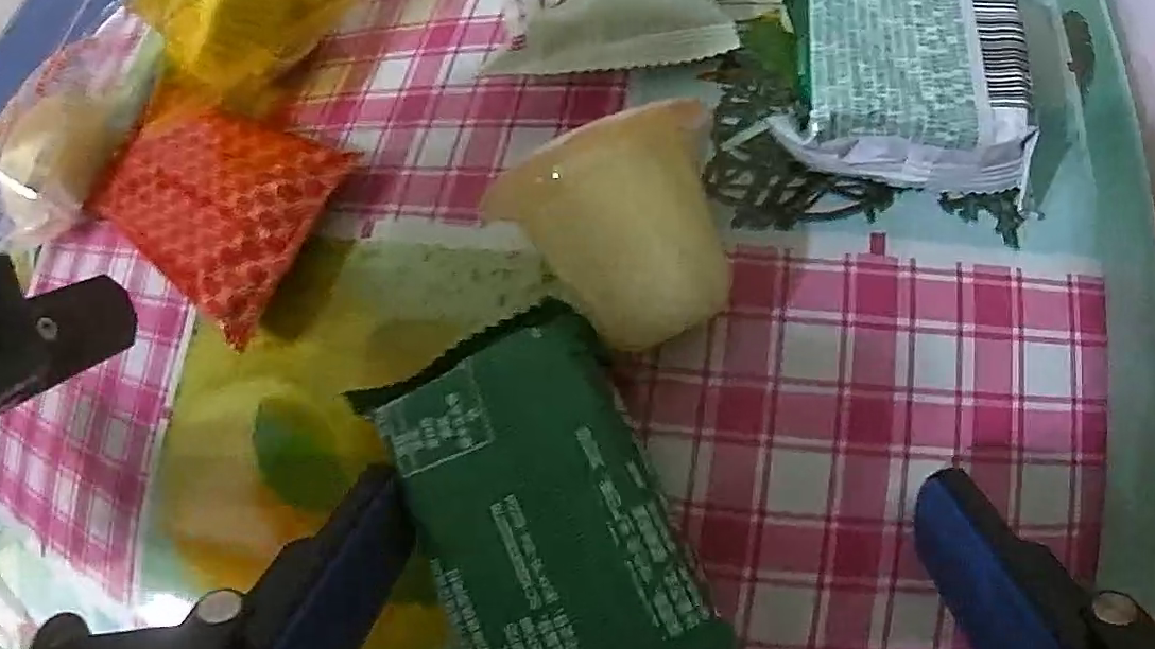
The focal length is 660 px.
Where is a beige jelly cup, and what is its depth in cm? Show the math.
Position in the image: (609, 200)
Edges: (577, 128), (680, 333)
Apparent span = √((680 - 577)² + (333 - 128)²) = 229 px
Physical span ≈ 4.0 cm
Depth = focal length · physical span / apparent span = 660 · 4.0 / 229 = 11.5 cm
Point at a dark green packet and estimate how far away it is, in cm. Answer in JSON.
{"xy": [574, 602], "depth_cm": 9.2}
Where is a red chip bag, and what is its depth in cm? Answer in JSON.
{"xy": [214, 195], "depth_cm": 15.4}
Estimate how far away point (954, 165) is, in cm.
12.3
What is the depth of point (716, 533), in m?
0.12
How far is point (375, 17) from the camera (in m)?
0.18
